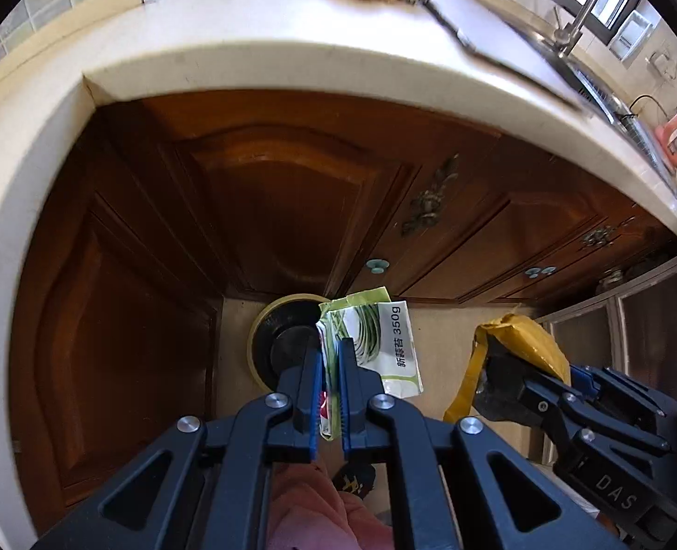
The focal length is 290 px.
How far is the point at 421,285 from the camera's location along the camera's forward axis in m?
0.70

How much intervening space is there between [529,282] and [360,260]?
569mm

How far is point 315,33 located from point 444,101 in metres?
0.12

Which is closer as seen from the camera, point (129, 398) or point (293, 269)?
point (129, 398)

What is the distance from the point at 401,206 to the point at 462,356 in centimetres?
80.2

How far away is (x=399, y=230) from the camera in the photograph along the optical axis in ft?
1.36

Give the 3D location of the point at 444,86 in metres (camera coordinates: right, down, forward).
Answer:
(0.084, -0.146, 0.179)

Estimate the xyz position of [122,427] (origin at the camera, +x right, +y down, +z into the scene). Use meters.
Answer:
(-0.273, 0.197, 0.250)

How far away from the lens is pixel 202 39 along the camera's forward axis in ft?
0.45

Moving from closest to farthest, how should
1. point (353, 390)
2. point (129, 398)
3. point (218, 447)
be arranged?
point (218, 447) < point (353, 390) < point (129, 398)

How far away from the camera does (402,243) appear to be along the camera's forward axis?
457mm

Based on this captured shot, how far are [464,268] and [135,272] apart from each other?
0.61 metres

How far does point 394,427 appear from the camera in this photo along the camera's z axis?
0.07m

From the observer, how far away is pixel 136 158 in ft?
0.78

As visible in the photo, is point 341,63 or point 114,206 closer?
point 341,63

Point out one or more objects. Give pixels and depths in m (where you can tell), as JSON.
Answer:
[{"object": "pink sleeve", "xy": [320, 534]}, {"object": "yellow wrapper", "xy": [520, 343]}, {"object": "cream countertop", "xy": [270, 64], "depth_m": 0.163}, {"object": "tap", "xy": [581, 17]}]

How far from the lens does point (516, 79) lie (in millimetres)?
181

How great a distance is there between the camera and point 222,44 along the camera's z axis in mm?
143
